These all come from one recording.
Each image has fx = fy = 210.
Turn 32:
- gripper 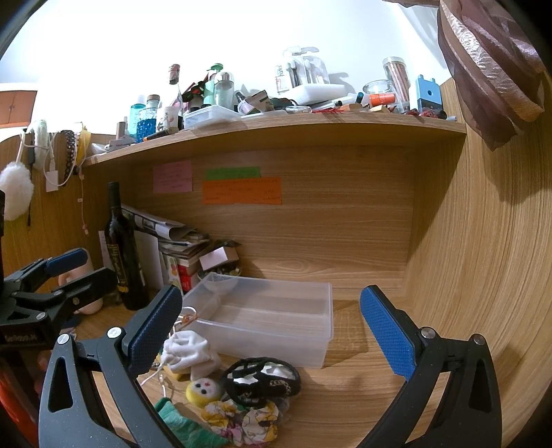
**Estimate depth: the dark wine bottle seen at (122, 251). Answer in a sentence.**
The dark wine bottle seen at (122, 251) sits 371 millimeters from the camera.

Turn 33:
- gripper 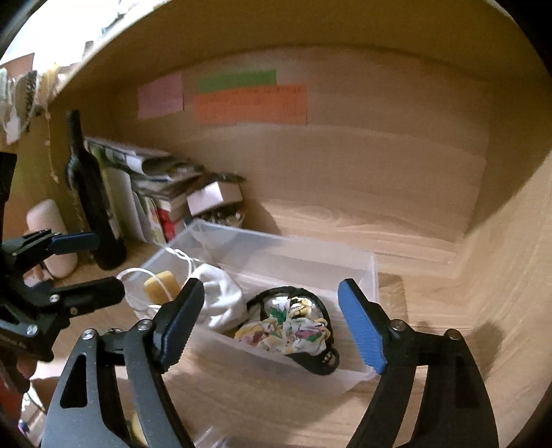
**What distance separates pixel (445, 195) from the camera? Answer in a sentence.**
The estimated depth of pixel (445, 195) from the camera is 257 millimeters.

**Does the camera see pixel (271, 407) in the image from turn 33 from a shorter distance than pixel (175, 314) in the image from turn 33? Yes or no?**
no

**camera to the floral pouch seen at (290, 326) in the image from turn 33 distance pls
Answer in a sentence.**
The distance between the lens and the floral pouch seen at (290, 326) in the image from turn 33 is 157 millimeters.

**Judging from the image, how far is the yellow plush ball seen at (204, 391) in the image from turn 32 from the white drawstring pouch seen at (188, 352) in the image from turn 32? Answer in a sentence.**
A straight line from the yellow plush ball seen at (204, 391) in the image from turn 32 to the white drawstring pouch seen at (188, 352) in the image from turn 32 would be 57 millimeters long.

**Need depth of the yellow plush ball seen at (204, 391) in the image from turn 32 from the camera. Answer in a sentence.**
The distance between the lens and the yellow plush ball seen at (204, 391) in the image from turn 32 is 195 millimeters.

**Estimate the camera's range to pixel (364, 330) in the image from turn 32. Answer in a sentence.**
As far as I can tell, pixel (364, 330) in the image from turn 32 is 344 millimeters from the camera.

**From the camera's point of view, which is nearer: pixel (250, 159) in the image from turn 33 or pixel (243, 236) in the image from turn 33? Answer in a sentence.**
Comparing how far pixel (250, 159) in the image from turn 33 and pixel (243, 236) in the image from turn 33 are from the camera, the nearer is pixel (243, 236) in the image from turn 33.

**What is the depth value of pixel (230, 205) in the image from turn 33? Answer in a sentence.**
The distance from the camera to pixel (230, 205) in the image from turn 33 is 369 millimeters.

